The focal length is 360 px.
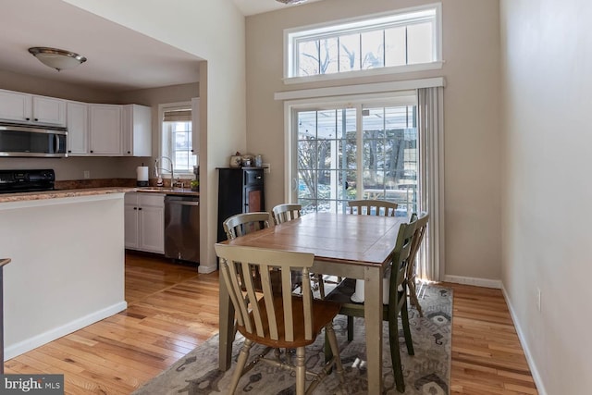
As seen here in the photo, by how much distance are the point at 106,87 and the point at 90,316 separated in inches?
161

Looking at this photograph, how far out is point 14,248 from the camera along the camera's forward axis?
241cm

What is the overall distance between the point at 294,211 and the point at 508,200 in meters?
1.94

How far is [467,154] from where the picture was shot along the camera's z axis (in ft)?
12.7

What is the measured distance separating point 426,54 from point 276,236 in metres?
2.98

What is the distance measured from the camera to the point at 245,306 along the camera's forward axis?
174 cm

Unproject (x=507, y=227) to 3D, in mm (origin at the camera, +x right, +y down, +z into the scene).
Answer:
(1956, 274, 3373)

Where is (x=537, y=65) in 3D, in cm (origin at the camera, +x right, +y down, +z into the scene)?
(146, -80, 219)

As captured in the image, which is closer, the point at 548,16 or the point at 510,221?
the point at 548,16

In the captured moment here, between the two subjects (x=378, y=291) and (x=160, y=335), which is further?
(x=160, y=335)

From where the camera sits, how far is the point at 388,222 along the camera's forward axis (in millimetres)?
2959

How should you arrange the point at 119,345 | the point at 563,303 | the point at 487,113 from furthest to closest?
the point at 487,113, the point at 119,345, the point at 563,303

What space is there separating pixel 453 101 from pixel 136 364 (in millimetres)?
3776

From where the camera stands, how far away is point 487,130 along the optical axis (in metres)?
3.78

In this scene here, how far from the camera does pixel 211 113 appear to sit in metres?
4.32

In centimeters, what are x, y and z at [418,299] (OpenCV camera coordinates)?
(116, 96, 345)

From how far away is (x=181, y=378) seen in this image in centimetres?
215

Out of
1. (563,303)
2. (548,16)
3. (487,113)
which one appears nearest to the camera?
(563,303)

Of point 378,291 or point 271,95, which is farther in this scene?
point 271,95

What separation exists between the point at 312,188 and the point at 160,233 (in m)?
2.13

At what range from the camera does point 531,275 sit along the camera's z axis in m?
2.33

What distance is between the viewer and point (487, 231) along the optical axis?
12.6 ft

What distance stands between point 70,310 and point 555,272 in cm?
320
